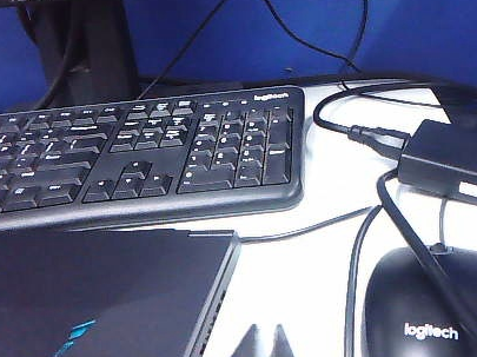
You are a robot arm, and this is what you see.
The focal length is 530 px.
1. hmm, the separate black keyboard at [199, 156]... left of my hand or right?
The separate black keyboard at [199, 156]? left.
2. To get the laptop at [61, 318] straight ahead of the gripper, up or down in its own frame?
In the gripper's own frame, the vertical direction toward the laptop at [61, 318] is down.
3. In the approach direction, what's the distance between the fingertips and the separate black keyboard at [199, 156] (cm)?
25.5 centimetres ahead.
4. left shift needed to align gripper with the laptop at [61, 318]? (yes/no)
yes
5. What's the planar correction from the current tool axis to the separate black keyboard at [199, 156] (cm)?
It's 8.1 centimetres left and 14.3 centimetres down in the gripper's frame.
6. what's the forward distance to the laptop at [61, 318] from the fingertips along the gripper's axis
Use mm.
Roughly 105 millimetres.
